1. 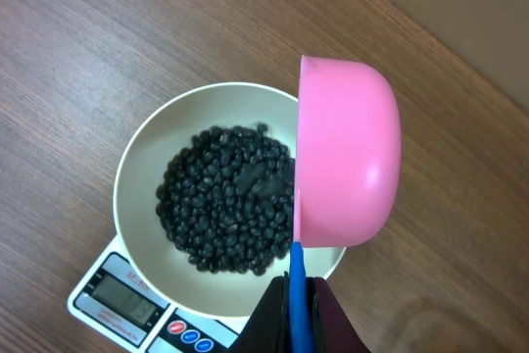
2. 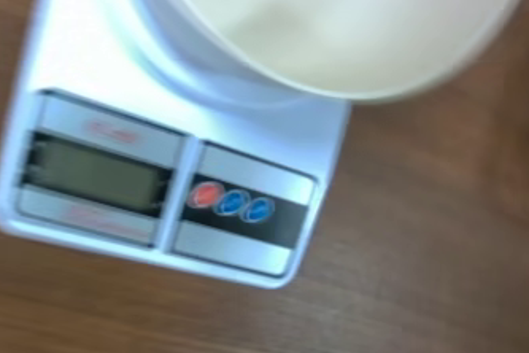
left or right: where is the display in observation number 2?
left

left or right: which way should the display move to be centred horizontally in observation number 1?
right

